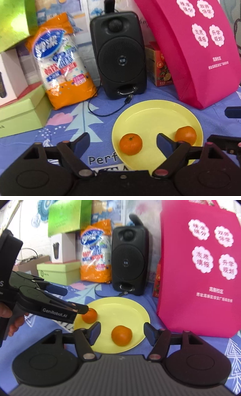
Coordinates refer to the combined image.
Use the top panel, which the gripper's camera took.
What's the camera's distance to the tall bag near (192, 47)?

Roughly 25.9 cm.

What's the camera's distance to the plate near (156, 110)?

Roughly 30.5 cm.

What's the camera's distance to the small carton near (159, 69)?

Roughly 35.7 cm.

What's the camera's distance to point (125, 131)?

Roughly 26.6 cm.

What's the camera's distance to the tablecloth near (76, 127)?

Roughly 30.0 cm.

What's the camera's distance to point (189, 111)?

Roughly 26.3 cm.

